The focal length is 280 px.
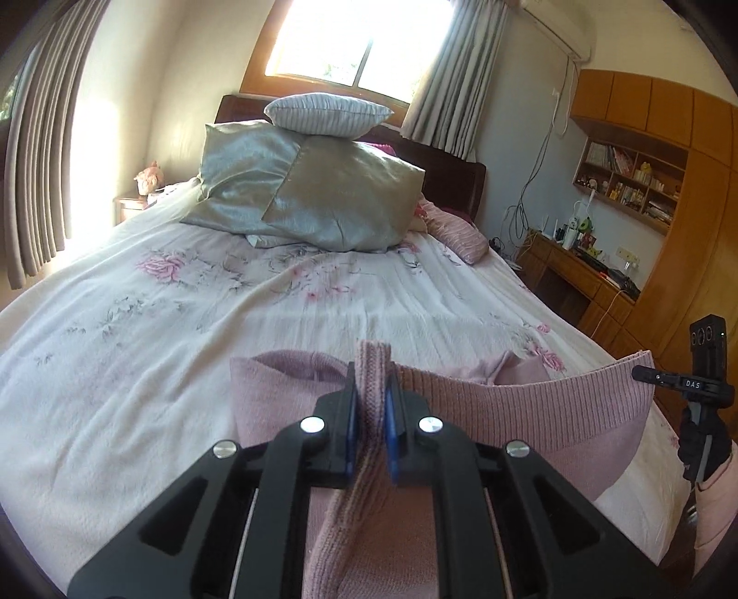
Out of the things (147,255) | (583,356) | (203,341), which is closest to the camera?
(203,341)

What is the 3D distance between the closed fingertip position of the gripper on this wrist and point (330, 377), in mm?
227

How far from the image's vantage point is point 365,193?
0.79 meters

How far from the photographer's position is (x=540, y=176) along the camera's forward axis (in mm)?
1977

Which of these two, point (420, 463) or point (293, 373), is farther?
point (293, 373)

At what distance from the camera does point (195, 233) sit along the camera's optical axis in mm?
597

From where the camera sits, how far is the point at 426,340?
0.50 meters

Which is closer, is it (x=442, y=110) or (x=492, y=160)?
(x=442, y=110)

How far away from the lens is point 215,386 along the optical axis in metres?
0.29

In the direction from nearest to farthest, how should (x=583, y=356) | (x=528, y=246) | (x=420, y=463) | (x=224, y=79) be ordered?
1. (x=420, y=463)
2. (x=583, y=356)
3. (x=224, y=79)
4. (x=528, y=246)

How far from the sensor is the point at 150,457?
0.18 metres

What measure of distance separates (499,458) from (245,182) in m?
0.87

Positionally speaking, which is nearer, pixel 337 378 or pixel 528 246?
pixel 337 378

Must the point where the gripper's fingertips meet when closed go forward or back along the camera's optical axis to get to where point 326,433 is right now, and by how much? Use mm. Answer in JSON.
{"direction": "back", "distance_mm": 55}

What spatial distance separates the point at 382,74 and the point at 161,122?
150.0 centimetres

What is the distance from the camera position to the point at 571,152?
1.90 m

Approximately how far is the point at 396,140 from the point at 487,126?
30.28 inches

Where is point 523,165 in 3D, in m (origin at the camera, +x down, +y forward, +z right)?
(-1.132, 1.894, 1.264)

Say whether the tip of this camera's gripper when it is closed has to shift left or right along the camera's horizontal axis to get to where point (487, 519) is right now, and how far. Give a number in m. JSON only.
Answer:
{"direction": "right", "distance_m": 0.025}

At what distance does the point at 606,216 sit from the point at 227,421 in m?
3.05

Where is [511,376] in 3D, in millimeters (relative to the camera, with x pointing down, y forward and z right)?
(133, 454, 254)

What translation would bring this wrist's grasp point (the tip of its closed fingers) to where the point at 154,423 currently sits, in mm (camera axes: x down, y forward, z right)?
(91, 79, -223)

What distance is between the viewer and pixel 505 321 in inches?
26.50

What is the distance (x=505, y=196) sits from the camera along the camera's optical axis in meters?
2.03

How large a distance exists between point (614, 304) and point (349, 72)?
2.37 meters

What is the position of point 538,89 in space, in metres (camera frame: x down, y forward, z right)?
(-1.756, 1.509, 1.383)

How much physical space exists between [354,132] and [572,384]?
0.90 metres
